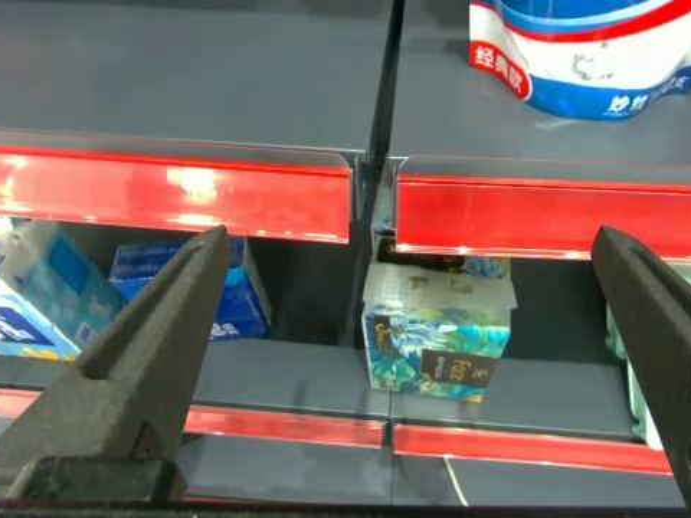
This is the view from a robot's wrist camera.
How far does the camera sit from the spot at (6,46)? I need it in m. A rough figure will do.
0.31 m
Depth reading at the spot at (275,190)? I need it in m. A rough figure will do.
0.24 m
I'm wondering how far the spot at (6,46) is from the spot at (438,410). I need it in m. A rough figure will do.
0.51 m
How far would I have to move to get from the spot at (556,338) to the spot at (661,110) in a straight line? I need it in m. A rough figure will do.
0.39 m
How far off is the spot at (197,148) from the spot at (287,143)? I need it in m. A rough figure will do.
0.05 m
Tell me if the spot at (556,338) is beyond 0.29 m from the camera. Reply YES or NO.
YES
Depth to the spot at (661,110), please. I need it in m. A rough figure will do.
0.24 m
